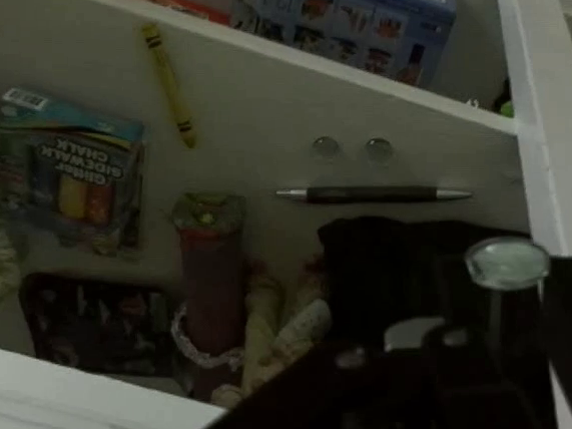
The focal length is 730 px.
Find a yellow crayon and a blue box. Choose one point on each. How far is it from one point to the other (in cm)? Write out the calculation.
Yellow crayon: at (152, 36), depth ≈ 45.4 cm
Blue box: at (339, 6), depth ≈ 66.9 cm
Offset in the image plane ≈ 13.0 cm
Depth offset = 66.9 - 45.4 = 21.5 cm
Straight-line distance = √(offset in the image plane² + depth offset²) = √(13.0² + 21.5²) = 25.1 cm
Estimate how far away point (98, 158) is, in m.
0.480
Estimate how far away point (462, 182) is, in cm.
50.5
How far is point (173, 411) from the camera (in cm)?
19.2
